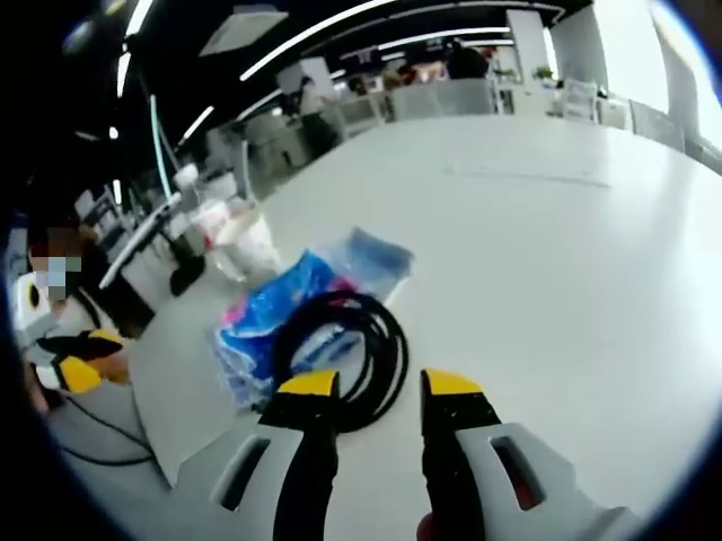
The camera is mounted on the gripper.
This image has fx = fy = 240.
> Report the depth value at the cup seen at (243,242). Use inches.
Close to 8.5 in.
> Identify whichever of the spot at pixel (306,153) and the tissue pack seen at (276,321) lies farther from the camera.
My answer is the spot at pixel (306,153).
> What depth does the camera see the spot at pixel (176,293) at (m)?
0.339 m.
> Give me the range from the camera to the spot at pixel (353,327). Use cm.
Somewhere near 17.5 cm.
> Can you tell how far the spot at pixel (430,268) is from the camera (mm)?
About 218 mm.
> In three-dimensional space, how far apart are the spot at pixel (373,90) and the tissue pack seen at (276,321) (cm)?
My estimate is 301.1 cm.
